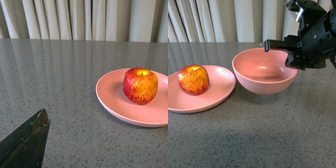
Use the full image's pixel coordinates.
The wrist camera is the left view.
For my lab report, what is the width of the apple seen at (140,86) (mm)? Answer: 66 millimetres
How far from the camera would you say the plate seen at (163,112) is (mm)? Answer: 318 millimetres
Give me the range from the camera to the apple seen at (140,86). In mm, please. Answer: 304 millimetres
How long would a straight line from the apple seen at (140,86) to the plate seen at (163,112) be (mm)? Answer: 74 millimetres
